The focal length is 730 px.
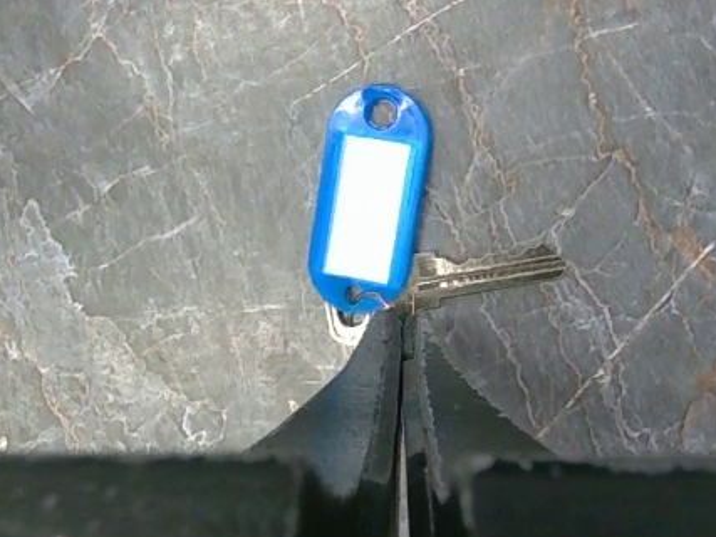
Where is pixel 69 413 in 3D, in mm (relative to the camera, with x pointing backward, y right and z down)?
(-177, -68, 34)

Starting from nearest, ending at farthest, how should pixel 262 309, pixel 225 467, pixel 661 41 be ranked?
1. pixel 225 467
2. pixel 661 41
3. pixel 262 309

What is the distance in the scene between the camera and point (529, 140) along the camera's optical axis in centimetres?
15.0

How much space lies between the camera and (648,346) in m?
0.151

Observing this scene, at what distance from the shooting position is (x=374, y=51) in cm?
15.3

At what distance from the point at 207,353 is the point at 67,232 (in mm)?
43

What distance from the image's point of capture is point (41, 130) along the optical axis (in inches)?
6.66

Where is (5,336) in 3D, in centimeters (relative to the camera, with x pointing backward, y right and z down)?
(-17.8, -8.3, 1.6)

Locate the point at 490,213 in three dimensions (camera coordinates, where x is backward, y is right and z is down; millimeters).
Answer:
(-153, 28, -12)

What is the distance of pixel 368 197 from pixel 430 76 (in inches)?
1.13

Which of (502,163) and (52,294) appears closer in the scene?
(502,163)

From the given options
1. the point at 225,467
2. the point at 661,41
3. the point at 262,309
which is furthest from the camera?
the point at 262,309

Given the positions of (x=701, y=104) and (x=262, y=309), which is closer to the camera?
(x=701, y=104)

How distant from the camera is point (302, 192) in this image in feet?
0.525

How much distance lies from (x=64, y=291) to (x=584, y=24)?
0.130 meters

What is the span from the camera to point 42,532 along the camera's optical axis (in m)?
0.034

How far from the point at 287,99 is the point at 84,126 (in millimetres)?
48

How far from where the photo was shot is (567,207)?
0.492 ft

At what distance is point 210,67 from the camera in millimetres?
160

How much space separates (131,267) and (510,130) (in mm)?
91

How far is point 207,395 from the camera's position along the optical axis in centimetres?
17.0

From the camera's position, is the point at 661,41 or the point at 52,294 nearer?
the point at 661,41

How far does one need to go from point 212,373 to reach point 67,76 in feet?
0.245
